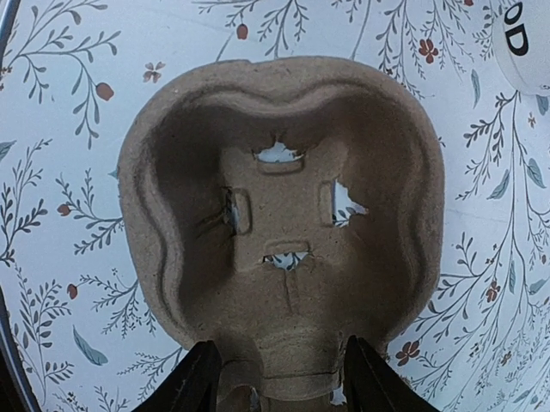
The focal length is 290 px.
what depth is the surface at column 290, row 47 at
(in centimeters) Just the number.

12.3

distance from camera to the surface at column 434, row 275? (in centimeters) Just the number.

8.8

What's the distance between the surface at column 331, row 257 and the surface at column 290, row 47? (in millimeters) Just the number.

100

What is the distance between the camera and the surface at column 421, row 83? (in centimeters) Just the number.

13.3

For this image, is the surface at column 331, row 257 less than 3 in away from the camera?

no

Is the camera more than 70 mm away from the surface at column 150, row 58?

yes

